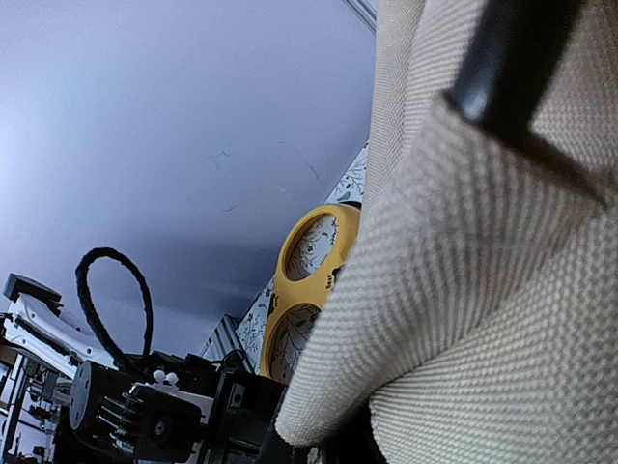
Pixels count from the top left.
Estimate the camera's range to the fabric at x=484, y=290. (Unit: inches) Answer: Approximately 1.8 in.
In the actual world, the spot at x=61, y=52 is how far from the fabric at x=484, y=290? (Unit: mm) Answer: Approximately 668 mm.
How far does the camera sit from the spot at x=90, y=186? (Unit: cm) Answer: Approximately 51.0 cm.
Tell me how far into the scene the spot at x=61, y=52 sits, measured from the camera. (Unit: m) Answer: Approximately 0.403 m.
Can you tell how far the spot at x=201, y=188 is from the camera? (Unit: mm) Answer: Approximately 610 mm.
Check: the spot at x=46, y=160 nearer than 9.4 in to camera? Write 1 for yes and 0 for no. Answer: 0
